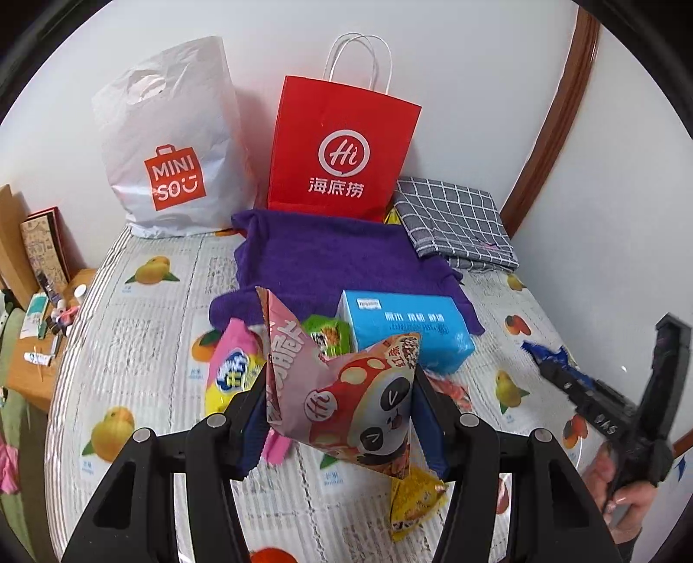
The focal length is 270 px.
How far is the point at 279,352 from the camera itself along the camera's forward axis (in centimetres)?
9.2

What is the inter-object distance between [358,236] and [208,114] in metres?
0.332

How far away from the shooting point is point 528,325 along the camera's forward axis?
0.443 meters

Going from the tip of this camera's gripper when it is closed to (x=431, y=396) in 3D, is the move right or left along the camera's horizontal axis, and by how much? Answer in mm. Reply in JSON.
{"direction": "right", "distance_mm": 31}

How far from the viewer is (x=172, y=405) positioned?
0.212 meters

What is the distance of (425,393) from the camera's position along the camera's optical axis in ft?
0.281

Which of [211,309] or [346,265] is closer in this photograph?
[211,309]

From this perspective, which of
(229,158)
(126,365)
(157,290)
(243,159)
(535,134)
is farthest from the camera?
(535,134)

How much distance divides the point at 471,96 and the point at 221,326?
2.169 ft

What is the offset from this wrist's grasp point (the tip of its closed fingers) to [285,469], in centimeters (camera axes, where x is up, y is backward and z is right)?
(-11.7, -7.1, -5.1)

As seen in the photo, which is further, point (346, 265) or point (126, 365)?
point (346, 265)

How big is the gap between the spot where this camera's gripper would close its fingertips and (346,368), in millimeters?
38

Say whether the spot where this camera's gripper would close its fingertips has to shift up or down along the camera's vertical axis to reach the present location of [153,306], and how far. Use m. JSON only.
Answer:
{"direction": "up", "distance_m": 0.027}

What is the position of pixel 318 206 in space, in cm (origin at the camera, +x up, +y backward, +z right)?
(16.7, -45.3, -4.1)

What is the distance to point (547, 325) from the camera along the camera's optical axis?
1.516 feet

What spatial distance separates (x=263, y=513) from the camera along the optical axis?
16.6cm

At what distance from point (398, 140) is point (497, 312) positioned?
35.8 cm

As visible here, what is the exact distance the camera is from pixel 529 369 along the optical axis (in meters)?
0.360

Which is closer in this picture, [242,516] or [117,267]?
[242,516]

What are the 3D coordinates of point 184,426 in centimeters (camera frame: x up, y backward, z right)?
(-12.0, -20.2, -15.0)

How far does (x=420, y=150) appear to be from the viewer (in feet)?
1.690

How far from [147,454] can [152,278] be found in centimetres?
34.5

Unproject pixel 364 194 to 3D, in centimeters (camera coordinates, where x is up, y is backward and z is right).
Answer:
(19.0, -45.0, 4.0)

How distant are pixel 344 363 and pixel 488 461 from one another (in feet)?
0.202

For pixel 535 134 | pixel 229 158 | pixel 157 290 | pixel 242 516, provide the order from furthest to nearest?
pixel 535 134
pixel 229 158
pixel 157 290
pixel 242 516

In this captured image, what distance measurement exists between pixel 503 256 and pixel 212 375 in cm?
62.1

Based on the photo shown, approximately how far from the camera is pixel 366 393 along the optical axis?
8.8 cm
